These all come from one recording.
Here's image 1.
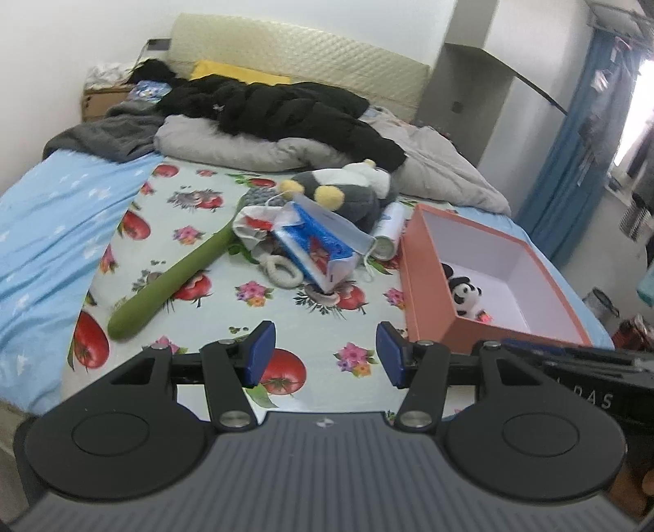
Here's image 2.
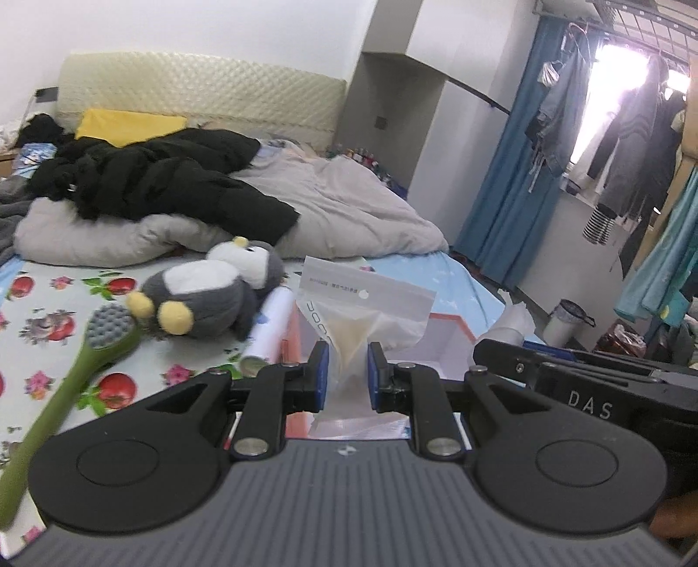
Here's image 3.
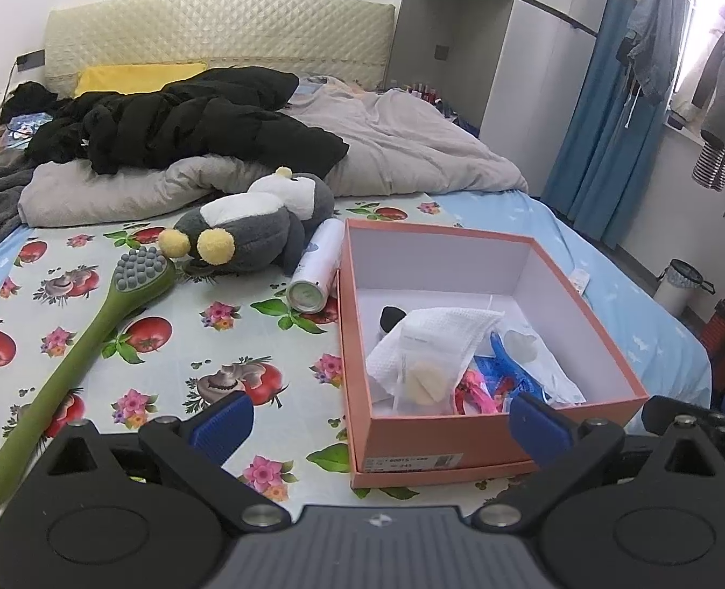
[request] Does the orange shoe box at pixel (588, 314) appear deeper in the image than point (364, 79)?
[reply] nope
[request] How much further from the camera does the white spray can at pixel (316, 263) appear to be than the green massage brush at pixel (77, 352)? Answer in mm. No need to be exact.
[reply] 175 millimetres
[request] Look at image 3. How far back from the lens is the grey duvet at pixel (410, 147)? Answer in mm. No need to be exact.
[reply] 1047 millimetres
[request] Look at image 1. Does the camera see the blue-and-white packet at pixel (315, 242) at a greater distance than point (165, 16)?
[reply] nope
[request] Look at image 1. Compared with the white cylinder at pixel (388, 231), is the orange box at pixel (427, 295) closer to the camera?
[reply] yep
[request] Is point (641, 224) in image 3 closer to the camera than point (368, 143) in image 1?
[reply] nope
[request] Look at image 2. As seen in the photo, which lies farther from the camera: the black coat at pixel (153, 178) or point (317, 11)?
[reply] point (317, 11)
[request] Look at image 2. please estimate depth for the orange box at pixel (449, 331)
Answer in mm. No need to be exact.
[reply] 590 millimetres
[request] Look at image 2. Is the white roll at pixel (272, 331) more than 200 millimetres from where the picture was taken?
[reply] yep
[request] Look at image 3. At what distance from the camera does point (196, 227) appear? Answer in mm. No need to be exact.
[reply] 572 millimetres
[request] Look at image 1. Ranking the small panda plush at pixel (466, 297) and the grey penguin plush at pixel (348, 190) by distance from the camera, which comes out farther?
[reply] the grey penguin plush
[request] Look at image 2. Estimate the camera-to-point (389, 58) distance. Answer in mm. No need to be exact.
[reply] 1739 millimetres
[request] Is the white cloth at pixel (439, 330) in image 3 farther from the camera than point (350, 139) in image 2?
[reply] nope
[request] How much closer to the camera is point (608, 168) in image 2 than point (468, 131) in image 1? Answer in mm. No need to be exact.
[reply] 897 millimetres
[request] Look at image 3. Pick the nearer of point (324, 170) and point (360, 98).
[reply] point (324, 170)
